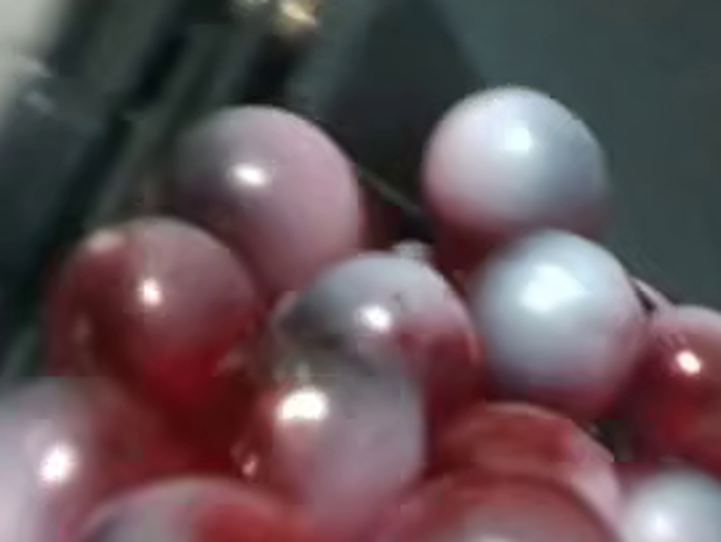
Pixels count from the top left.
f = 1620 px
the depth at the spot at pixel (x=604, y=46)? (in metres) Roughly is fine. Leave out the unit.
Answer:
0.45
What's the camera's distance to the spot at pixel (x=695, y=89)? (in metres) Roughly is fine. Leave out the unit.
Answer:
0.45
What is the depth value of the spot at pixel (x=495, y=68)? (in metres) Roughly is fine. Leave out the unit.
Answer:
0.45
